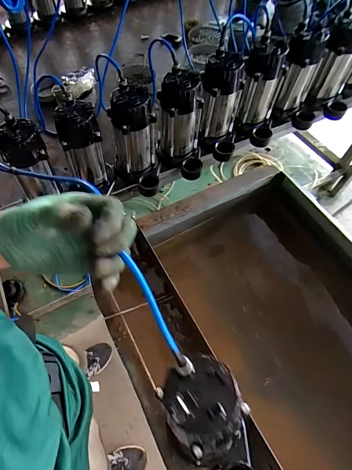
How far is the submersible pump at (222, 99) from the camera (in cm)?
78.3
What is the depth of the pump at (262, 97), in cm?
81.8
